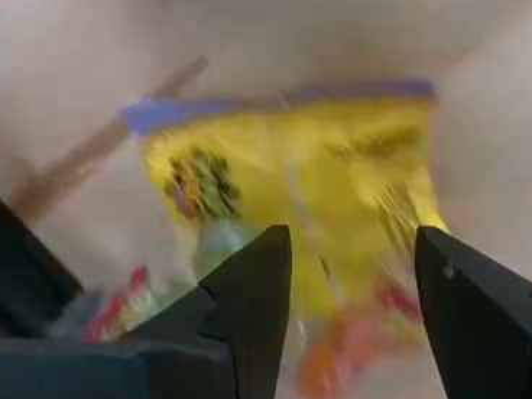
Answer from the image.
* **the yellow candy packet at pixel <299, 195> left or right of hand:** left
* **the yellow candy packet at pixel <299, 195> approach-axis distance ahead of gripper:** 2 centimeters
